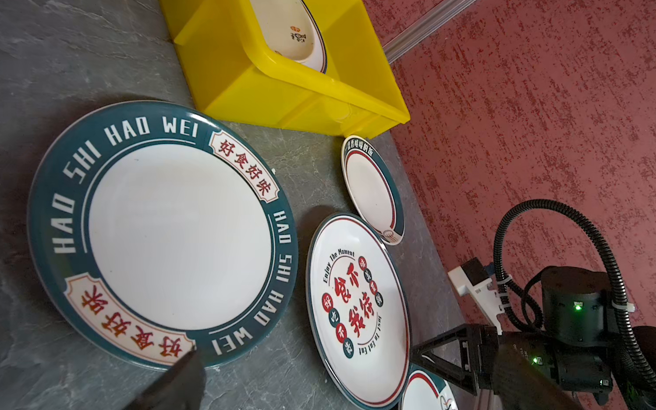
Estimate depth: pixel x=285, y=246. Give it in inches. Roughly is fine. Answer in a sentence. Pixel x=285, y=246 has a depth from the camera of 11 inches.
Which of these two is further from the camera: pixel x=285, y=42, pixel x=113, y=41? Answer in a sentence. Of pixel x=285, y=42 and pixel x=113, y=41, the more distant from the viewpoint is pixel x=285, y=42.
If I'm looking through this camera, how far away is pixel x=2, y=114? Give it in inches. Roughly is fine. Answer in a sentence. From the viewpoint of this photo, pixel x=2, y=114 is 7 inches away.
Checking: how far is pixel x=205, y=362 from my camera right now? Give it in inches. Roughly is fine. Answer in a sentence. The range from the camera to pixel x=205, y=362 is 8 inches.
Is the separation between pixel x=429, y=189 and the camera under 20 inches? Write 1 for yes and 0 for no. 0
